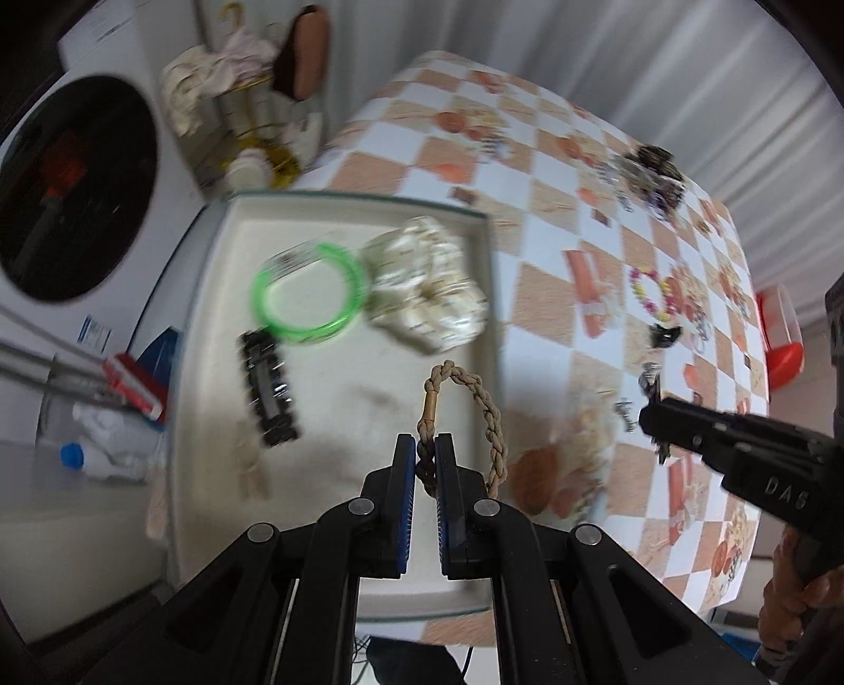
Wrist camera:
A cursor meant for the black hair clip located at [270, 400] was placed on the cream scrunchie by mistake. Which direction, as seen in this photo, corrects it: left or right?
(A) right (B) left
B
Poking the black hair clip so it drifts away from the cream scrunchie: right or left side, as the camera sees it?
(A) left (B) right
B
